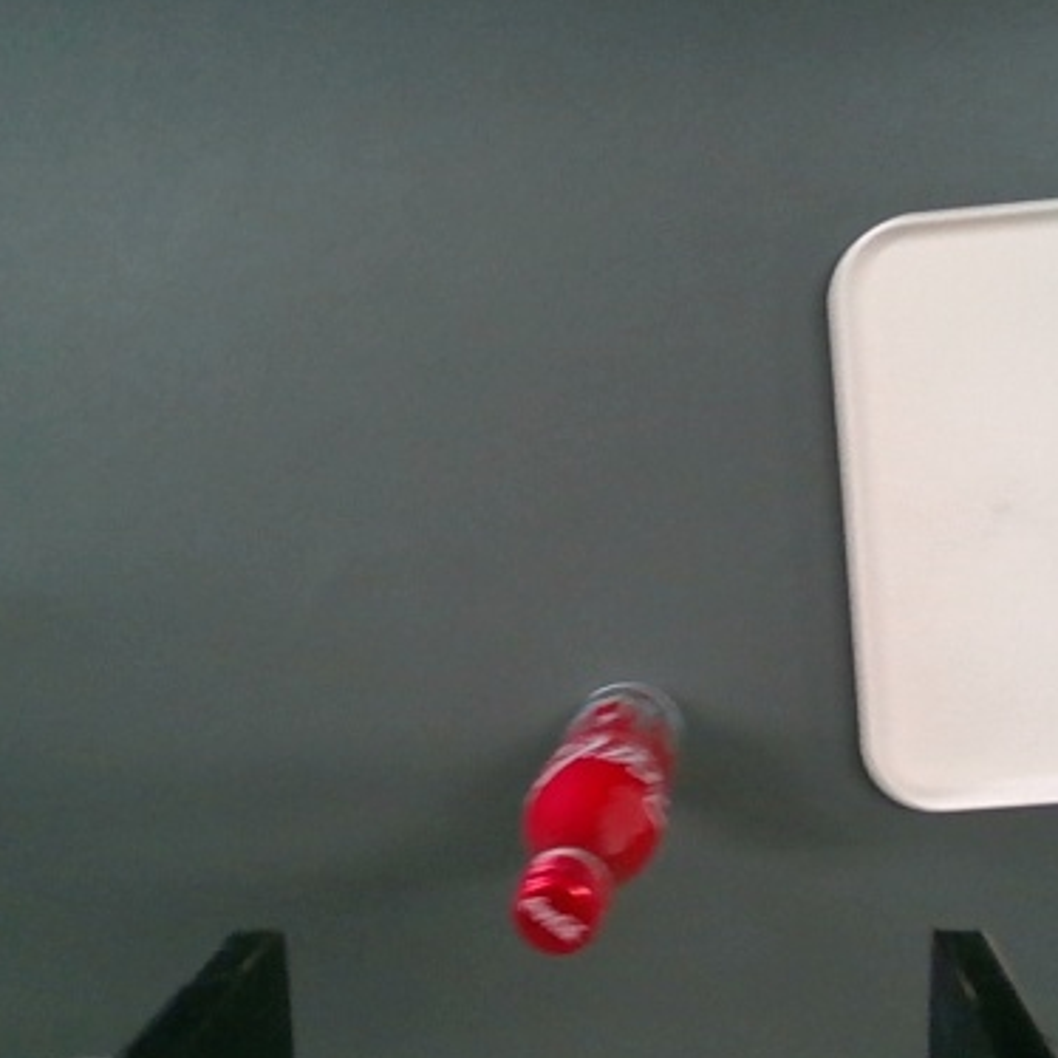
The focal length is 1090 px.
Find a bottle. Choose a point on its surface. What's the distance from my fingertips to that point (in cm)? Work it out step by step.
Where the fingertips would meet: at (597, 950), depth: about 15.5 cm
Bottle: at (592, 821), depth: about 38.5 cm
Forward = object depth - fingertip depth = 38.5 - 15.5 = 23.0 cm
Right of the fingertips: about -1.6 cm
Down from the fingertips: about 3.3 cm
Total distance = sqrt(forward^2 + right^2 + down^2) = sqrt(23.0^2 + (-1.6)^2 + 3.3^2) = 23.3 cm
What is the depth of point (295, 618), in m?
0.514
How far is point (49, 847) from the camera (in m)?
0.540
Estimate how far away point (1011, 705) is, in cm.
50.2
